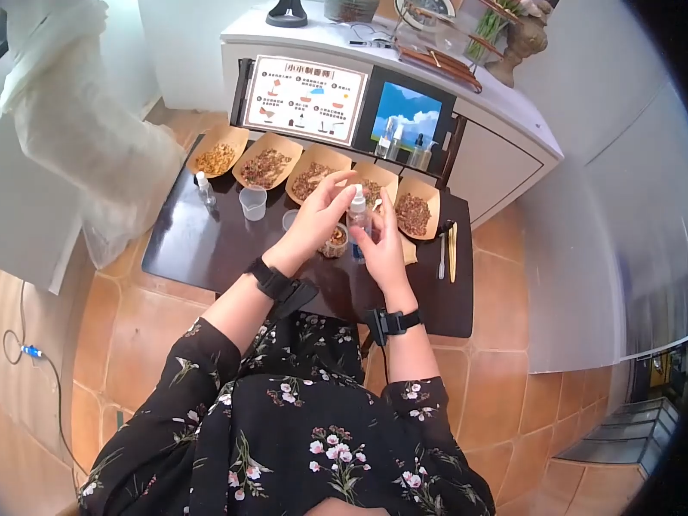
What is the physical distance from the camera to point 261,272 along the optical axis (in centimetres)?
32.7

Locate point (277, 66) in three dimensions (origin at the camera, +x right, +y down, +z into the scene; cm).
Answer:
(-15.8, -51.4, 55.4)

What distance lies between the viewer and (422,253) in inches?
25.93

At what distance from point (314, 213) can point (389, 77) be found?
1.704 ft

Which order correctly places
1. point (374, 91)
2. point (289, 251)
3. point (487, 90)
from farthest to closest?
point (487, 90) > point (374, 91) > point (289, 251)

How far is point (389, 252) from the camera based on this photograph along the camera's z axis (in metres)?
0.385

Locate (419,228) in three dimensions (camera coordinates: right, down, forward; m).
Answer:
(0.189, -0.073, 0.640)

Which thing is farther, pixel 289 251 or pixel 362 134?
pixel 362 134

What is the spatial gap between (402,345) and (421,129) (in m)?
0.580

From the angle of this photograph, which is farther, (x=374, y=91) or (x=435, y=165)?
(x=435, y=165)

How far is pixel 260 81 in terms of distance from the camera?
56.9 centimetres

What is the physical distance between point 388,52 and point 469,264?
25.99 inches

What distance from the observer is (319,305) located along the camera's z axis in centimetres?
66.1

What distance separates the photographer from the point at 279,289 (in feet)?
1.125

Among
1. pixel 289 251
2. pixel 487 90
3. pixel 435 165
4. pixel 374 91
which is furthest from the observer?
pixel 487 90

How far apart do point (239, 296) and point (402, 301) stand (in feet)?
0.753

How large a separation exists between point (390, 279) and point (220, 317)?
24.1cm

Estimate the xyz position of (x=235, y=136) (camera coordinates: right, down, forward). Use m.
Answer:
(-0.275, -0.321, 0.595)

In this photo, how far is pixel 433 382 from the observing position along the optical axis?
36.8cm

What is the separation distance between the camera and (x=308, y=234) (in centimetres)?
33.2

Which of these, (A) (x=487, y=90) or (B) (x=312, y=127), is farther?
(A) (x=487, y=90)

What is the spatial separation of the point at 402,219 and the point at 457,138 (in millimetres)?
337

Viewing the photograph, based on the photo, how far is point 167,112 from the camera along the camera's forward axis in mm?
1383
